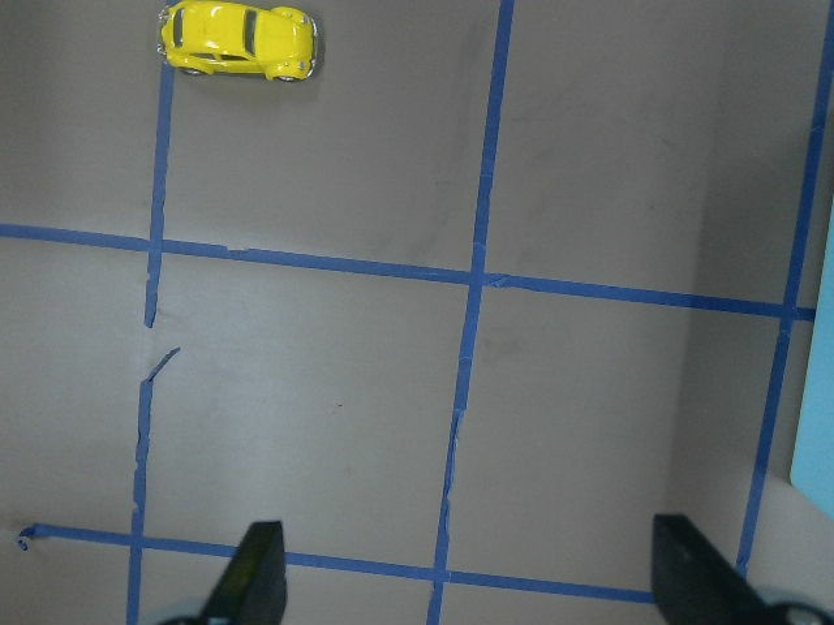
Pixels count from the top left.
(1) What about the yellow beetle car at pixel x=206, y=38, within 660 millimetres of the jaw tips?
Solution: Yes.
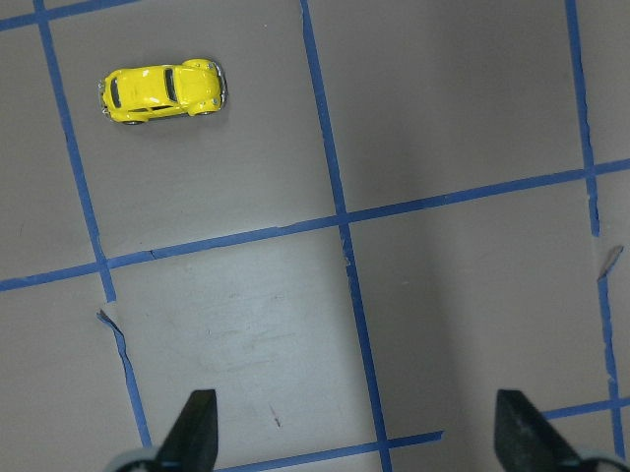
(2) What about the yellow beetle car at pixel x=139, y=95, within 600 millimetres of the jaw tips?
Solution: Yes.
